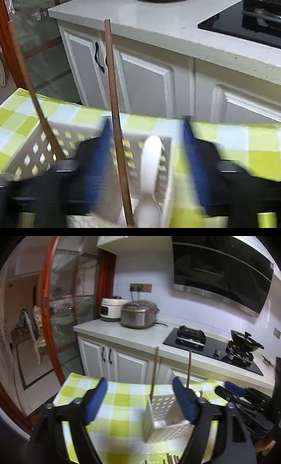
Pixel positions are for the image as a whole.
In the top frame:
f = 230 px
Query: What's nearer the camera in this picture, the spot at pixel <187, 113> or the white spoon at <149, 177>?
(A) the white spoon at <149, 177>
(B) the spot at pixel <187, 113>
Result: A
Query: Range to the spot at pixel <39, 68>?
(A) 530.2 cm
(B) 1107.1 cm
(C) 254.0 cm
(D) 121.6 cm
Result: D
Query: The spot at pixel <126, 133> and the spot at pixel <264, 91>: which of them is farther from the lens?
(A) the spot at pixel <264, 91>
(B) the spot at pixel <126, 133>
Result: A
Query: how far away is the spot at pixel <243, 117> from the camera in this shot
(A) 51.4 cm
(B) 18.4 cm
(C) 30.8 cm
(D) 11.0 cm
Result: A
